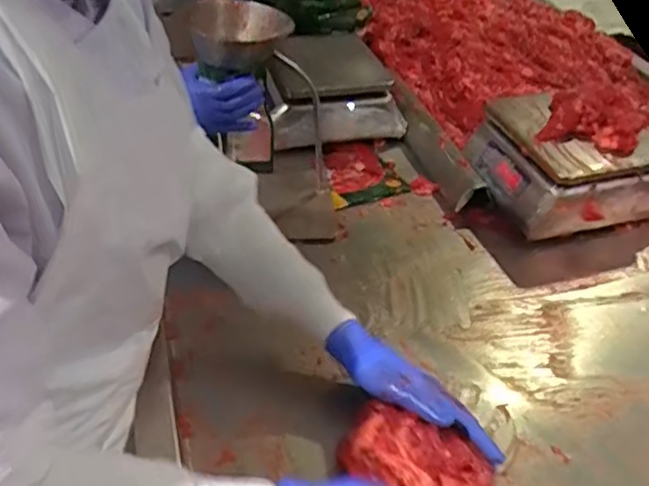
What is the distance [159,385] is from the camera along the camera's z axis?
624mm

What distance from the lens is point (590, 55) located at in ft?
4.061

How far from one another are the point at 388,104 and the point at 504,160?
22.2 cm

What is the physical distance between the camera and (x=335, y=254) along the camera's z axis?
86.7 centimetres

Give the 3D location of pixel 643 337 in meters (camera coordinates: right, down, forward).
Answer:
(0.386, 0.114, 0.779)

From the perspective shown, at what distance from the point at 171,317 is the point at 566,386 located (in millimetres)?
446

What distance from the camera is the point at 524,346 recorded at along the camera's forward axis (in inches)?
29.64

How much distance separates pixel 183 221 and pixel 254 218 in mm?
79

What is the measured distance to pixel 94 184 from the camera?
17.74 inches

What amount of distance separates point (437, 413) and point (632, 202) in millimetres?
515

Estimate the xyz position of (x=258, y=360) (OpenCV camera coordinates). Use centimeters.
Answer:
(-7.5, 13.4, 72.6)

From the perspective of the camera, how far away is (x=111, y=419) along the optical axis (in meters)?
0.564

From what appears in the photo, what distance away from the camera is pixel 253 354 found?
0.723 metres

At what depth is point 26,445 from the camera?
0.365 meters

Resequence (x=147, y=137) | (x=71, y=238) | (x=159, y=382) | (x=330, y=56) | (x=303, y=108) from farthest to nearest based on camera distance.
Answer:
(x=330, y=56) > (x=303, y=108) > (x=159, y=382) > (x=147, y=137) > (x=71, y=238)

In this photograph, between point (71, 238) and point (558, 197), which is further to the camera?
point (558, 197)

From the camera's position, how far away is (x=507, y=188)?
93.0cm

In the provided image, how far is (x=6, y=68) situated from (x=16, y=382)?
18.1cm

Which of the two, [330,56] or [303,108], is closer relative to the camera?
[303,108]

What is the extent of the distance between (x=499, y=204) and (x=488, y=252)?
0.086 metres

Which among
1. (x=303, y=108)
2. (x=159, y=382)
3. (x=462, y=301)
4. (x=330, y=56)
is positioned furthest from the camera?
(x=330, y=56)

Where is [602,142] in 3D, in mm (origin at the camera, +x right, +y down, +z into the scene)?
(387, -140, 894)
